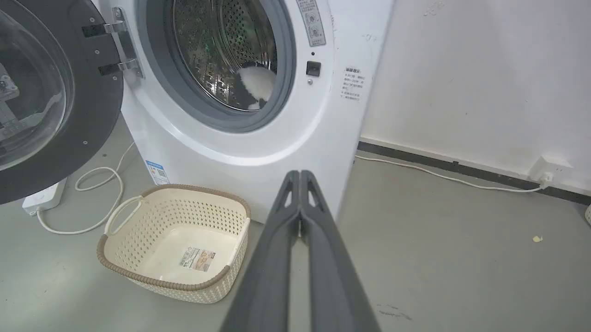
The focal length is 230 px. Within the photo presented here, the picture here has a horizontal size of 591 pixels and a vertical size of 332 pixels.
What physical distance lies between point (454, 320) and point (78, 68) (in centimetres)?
96.5

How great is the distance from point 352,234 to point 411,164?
0.457m

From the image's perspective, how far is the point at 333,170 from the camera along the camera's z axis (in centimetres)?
44.9

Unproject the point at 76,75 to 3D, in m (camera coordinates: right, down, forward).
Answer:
(-0.413, -0.169, 0.408)

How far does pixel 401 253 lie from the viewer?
2.108ft

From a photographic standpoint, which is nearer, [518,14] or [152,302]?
[152,302]

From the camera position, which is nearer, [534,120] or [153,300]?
[153,300]

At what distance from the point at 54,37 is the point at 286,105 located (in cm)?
41.7

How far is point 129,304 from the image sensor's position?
511 mm

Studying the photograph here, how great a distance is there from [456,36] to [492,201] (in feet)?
1.940

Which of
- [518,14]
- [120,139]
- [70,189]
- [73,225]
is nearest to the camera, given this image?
[518,14]

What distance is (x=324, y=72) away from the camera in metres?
0.361

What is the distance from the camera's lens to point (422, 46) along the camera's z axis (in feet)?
2.325

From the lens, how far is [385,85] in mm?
818

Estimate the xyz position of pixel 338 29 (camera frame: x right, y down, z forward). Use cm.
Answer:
(6.0, -18.5, 30.4)

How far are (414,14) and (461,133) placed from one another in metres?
0.452

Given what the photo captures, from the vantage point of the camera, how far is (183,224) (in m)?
0.663

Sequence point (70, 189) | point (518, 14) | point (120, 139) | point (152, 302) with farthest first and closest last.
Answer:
point (120, 139) > point (70, 189) > point (518, 14) > point (152, 302)

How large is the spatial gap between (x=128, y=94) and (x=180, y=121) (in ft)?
0.469

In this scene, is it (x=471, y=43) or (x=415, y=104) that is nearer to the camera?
(x=471, y=43)

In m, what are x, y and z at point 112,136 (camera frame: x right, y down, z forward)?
(-0.855, -0.132, 1.037)

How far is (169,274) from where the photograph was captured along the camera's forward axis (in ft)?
1.845

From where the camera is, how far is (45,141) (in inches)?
16.31
